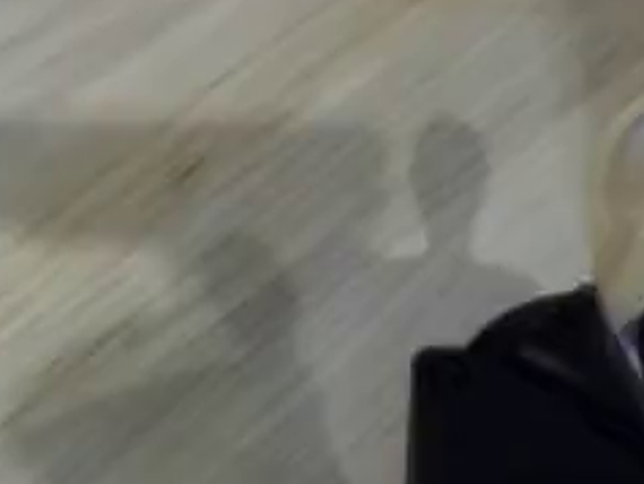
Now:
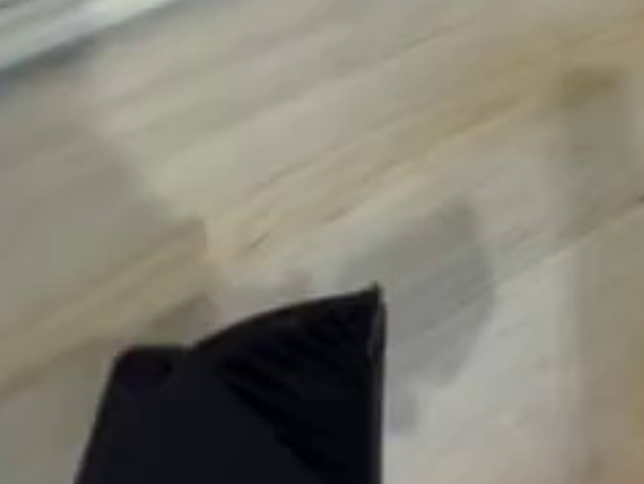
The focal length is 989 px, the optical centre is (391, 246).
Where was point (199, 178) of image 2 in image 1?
[121, 104]
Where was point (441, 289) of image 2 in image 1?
[429, 180]
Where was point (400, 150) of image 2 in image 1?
[350, 34]
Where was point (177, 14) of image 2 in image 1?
out of view
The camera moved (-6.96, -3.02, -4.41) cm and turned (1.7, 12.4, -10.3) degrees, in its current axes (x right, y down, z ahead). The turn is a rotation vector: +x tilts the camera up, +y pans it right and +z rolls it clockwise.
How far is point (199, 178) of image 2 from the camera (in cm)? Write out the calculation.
In image 1: (121, 104)
Lens distortion: small
Without the rotation = (121, 104) rotated by (-1.7, -12.4, 10.3) degrees = (-93, 53)
Parallax in x = -93 − 199 = -292 px
Pixels from centre = -93 − 391 = -484 px
Depth = (focal length × move right − pixels from centre × move ahead) ÷ parallax = (989 × (-6.96) − (-484) × (-4.41)) ÷ (-292) = (-6883.44 − 2134.44) ÷ (-292) = -9017.88 ÷ (-292) = 30.9 cm
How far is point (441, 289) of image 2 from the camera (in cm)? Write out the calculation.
In image 1: (429, 180)
Lens distortion: small
Without the rotation = (429, 180) rotated by (-1.7, -12.4, 10.3) degrees = (223, 197)
Parallax in x = 223 − 441 = -218 px
Pixels from centre = 223 − 391 = -168 px
Depth = (focal length × move right − pixels from centre × move ahead) ÷ parallax = (989 × (-6.96) − (-168) × (-4.41)) ÷ (-218) = (-6883.44 − 740.88) ÷ (-218) = -7624.32 ÷ (-218) = 35.0 cm
